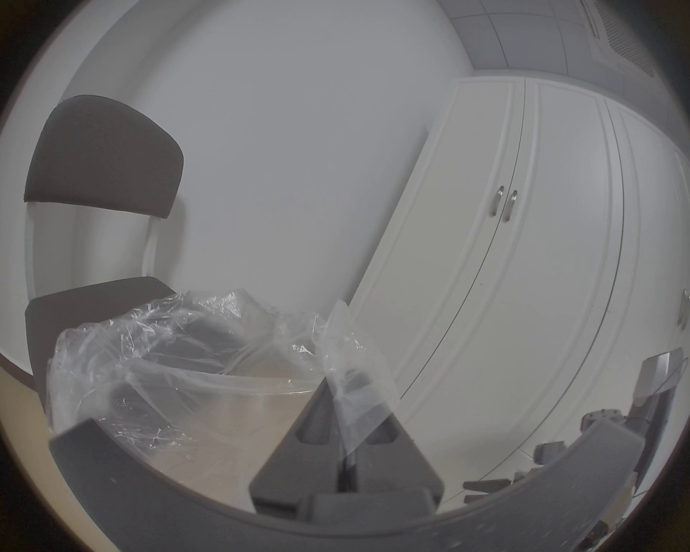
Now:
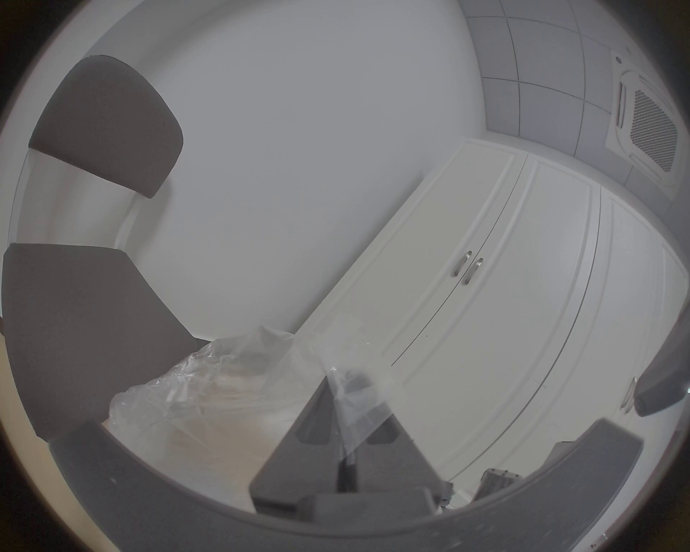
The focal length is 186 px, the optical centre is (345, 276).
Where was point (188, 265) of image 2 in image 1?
[222, 275]
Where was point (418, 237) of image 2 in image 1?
[443, 186]
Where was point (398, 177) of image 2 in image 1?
[403, 135]
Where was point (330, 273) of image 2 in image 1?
[362, 249]
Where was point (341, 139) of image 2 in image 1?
[336, 111]
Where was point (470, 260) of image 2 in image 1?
[504, 196]
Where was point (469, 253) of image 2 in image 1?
[501, 189]
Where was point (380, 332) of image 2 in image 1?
[430, 292]
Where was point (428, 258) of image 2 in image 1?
[461, 204]
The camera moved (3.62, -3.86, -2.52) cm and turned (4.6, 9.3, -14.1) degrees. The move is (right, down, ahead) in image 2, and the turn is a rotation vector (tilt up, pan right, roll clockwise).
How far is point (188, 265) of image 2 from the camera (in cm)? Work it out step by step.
Same point in image 1: (222, 275)
Lens distortion: too large to triangulate
Depth by eye ≈ 56.7 cm
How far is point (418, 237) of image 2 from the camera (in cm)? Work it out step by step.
Same point in image 1: (443, 186)
Lens distortion: too large to triangulate
Depth by eye ≈ 70.2 cm
